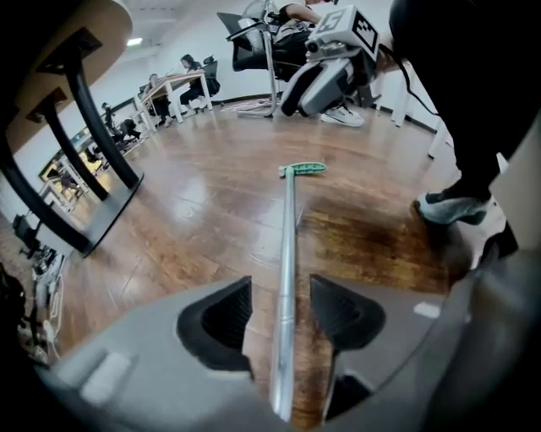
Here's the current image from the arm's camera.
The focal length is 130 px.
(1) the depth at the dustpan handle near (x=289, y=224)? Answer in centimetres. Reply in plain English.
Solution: The range from the camera to the dustpan handle near (x=289, y=224) is 21.0 centimetres.
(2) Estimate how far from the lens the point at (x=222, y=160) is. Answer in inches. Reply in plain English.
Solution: The camera is separated from the point at (x=222, y=160) by 16.3 inches.
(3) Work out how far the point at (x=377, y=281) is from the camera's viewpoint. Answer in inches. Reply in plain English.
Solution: The point at (x=377, y=281) sits 6.2 inches from the camera.
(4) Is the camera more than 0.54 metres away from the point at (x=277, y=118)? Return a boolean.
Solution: True
